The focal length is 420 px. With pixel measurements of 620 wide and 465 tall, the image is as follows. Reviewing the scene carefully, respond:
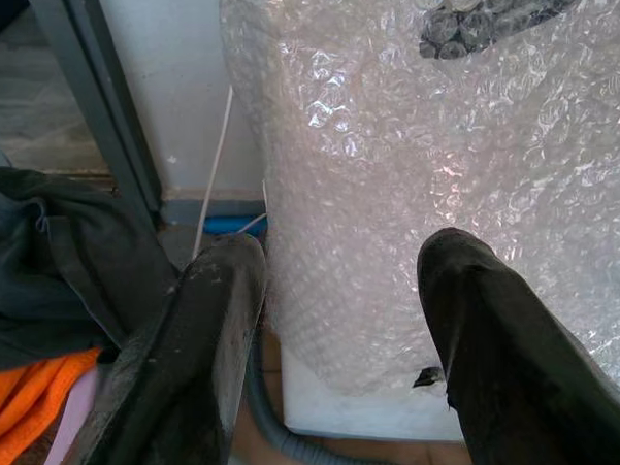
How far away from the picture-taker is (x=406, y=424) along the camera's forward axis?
622 millimetres

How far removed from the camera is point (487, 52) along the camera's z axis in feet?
0.50

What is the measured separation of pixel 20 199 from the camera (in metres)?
0.24

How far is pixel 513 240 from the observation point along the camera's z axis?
0.668 feet

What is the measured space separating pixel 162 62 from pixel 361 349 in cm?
67.3

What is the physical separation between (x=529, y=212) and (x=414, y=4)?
4.27 inches

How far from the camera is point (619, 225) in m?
0.19

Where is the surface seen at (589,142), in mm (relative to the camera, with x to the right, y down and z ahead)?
(116, -37, 170)

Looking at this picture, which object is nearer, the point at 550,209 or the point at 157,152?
the point at 550,209

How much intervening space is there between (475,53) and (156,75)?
0.73 meters

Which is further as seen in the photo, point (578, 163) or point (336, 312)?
point (336, 312)

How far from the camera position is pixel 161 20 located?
2.241ft

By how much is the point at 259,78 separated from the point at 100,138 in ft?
2.37

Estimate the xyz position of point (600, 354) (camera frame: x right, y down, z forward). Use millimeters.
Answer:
(176, 74, 250)

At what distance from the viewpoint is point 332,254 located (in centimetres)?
23.1

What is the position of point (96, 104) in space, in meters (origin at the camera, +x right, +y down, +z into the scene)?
(-0.382, -0.229, 0.742)

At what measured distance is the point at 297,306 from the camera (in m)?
0.28

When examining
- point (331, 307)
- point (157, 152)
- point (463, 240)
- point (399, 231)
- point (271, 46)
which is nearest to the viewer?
point (463, 240)

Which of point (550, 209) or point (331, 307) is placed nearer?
point (550, 209)

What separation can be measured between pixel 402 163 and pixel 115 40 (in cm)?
70.9

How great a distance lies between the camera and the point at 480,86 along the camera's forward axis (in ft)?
0.52

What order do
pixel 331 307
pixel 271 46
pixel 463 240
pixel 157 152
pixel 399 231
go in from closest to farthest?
pixel 463 240, pixel 271 46, pixel 399 231, pixel 331 307, pixel 157 152

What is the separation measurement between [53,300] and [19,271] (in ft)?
0.08
